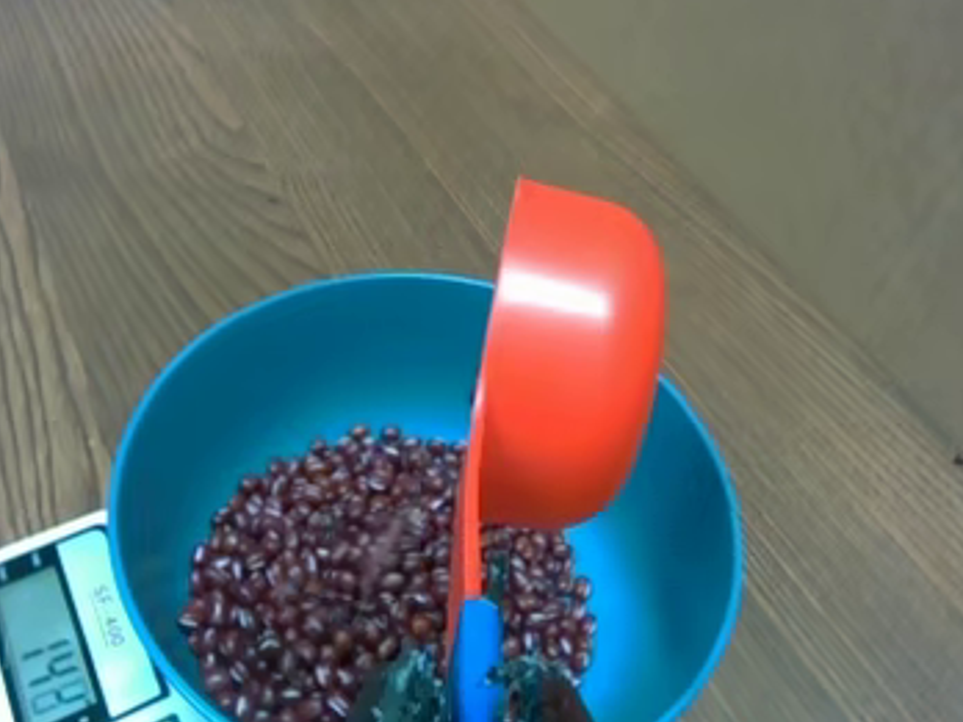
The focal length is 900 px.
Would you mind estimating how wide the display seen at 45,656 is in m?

0.023 m

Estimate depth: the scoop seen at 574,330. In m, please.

0.139 m

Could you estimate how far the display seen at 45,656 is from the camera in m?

0.275 m

